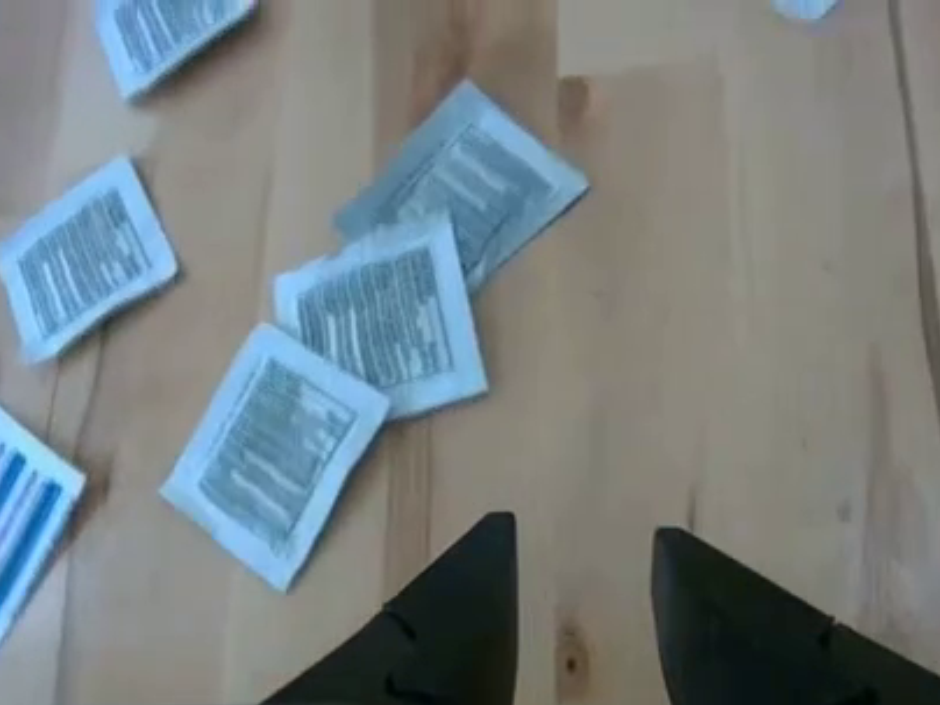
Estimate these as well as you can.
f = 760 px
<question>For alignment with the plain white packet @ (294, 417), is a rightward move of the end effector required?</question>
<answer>no</answer>
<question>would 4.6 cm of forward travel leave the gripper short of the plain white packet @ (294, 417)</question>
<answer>yes</answer>
